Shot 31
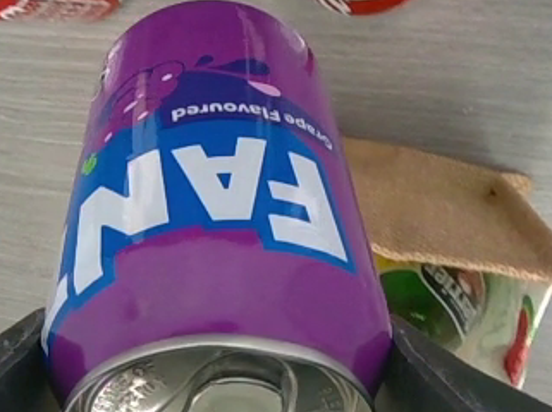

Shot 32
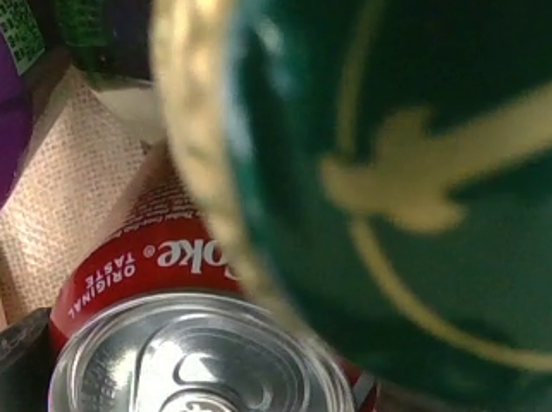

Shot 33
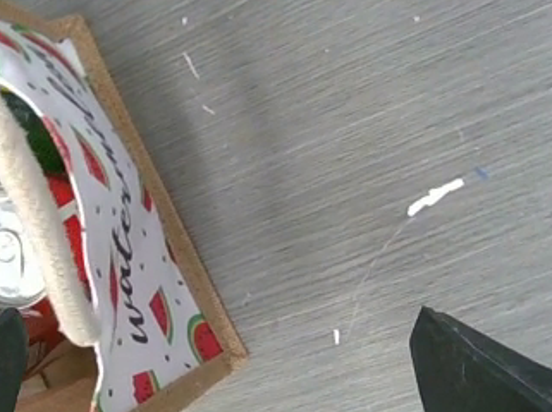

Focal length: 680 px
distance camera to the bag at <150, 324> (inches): 12
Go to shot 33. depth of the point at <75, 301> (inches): 7
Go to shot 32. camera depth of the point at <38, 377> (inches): 5
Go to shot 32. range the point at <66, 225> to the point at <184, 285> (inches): 5
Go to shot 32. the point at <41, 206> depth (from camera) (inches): 9
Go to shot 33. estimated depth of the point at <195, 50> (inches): 15
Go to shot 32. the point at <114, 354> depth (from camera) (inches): 4
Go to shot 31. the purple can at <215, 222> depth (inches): 4
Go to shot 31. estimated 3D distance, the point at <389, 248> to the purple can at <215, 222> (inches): 6
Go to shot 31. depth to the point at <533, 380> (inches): 16
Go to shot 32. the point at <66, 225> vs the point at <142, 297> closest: point at <142, 297>
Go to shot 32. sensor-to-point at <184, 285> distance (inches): 4
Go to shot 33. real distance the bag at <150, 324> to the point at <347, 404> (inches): 5
